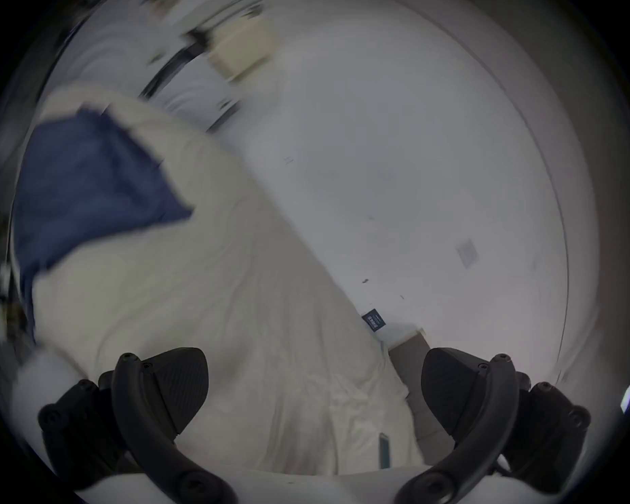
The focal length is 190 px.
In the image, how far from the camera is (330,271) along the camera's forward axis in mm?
1314

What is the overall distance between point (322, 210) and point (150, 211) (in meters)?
1.071

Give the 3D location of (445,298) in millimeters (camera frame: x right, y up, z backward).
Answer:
(1021, -363, -1269)

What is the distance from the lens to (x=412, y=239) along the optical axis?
1230mm

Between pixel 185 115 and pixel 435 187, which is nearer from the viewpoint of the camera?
pixel 185 115

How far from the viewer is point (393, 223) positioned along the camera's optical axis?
122.6 centimetres

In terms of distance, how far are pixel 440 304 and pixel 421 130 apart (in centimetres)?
132.1

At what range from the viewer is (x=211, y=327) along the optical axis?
0.911 feet

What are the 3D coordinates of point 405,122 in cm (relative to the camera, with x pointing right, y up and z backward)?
(64.7, 92.9, -109.1)

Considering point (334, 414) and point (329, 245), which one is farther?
point (329, 245)

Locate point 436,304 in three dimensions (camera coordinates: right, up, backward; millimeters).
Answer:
(953, -407, -1282)

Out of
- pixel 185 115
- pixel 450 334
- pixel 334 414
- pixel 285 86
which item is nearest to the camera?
pixel 334 414

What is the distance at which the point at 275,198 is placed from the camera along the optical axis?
4.141 feet

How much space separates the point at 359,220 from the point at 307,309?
788 mm

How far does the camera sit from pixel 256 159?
1.227m

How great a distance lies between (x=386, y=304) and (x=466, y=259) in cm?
74.2

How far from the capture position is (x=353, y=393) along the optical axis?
52.5 centimetres

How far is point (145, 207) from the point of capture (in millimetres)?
253

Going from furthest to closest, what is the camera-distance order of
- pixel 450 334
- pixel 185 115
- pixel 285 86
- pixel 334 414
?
1. pixel 450 334
2. pixel 285 86
3. pixel 185 115
4. pixel 334 414

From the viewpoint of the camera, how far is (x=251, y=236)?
1.994 ft

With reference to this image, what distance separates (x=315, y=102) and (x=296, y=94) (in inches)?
6.73

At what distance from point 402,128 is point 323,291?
1233mm
